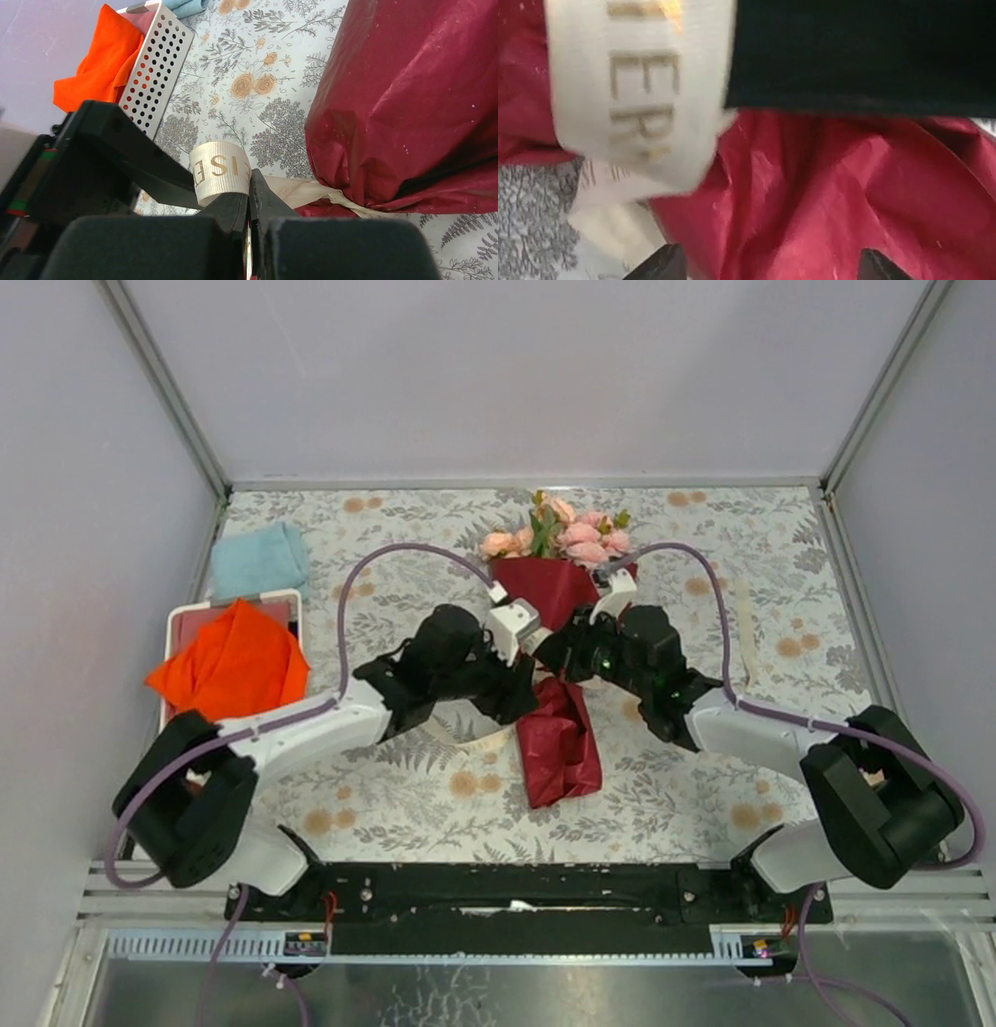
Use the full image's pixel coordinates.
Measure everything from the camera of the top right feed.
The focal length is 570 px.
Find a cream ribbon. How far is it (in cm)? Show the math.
Position in the image: (637, 24)
Edges: (547, 34), (734, 34)
Apparent size = 734 - 547 = 187 px
Physical size ≈ 2.5 cm
Distance = focal length · physical size / apparent size = 570 · 2.5 / 187 = 7.6 cm
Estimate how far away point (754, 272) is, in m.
0.20
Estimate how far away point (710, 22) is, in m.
0.08
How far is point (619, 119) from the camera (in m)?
0.09
